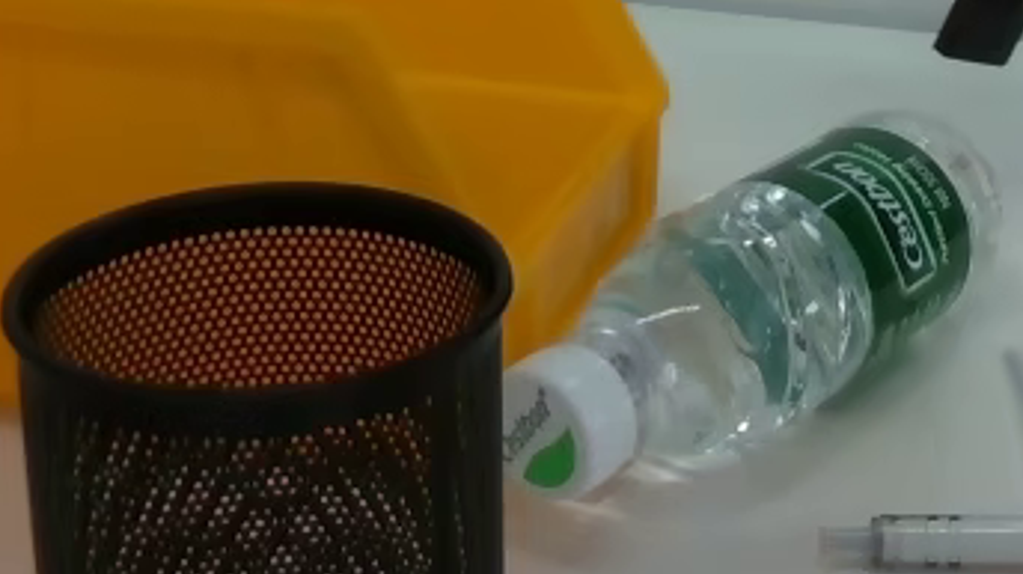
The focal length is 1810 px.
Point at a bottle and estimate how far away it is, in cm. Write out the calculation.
Location: (753, 304)
Opposite edges: (680, 216), (806, 411)
Size in the image = √((806 - 680)² + (411 - 216)²) = 232 px
True size ≈ 5.6 cm
Distance = focal length × true size / size in the image = 1810 × 5.6 / 232 = 43.7 cm
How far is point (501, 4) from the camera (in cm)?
51.7
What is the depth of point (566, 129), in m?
0.52
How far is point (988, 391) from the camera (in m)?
0.48
